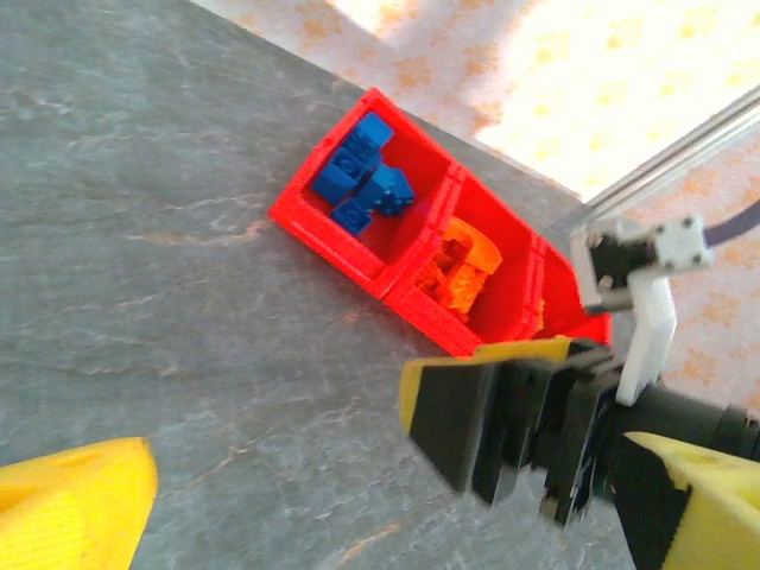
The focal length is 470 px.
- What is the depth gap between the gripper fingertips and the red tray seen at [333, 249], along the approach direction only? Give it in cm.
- 30 cm
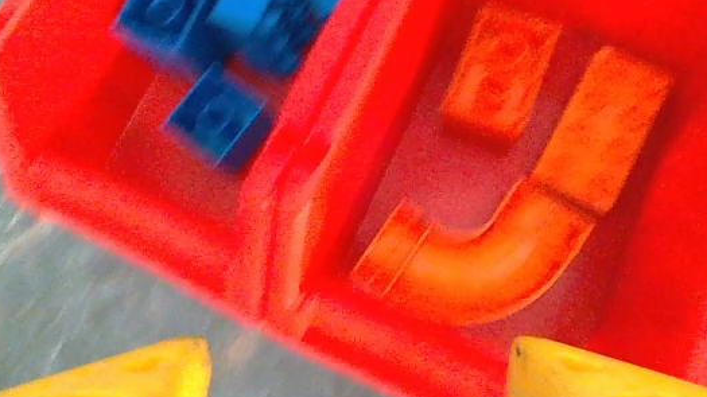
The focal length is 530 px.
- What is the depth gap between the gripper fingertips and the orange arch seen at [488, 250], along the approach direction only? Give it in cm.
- 9 cm
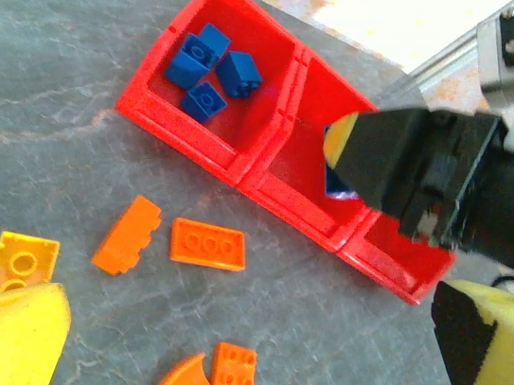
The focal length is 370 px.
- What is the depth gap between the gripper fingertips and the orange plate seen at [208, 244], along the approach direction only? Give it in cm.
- 18 cm
